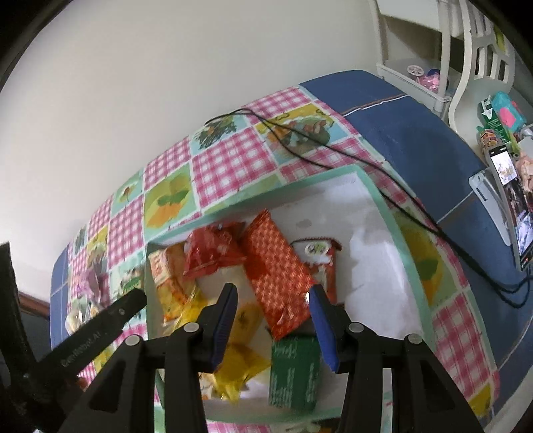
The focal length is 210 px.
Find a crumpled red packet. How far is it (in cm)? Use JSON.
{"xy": [209, 252], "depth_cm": 18.9}
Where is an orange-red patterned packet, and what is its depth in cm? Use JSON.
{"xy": [279, 279], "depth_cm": 17.7}
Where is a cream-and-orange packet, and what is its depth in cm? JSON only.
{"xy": [166, 276], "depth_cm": 20.3}
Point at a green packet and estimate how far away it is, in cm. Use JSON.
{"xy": [293, 372], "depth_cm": 14.3}
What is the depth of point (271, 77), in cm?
33.8
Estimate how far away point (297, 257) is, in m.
0.178
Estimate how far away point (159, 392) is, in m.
0.160
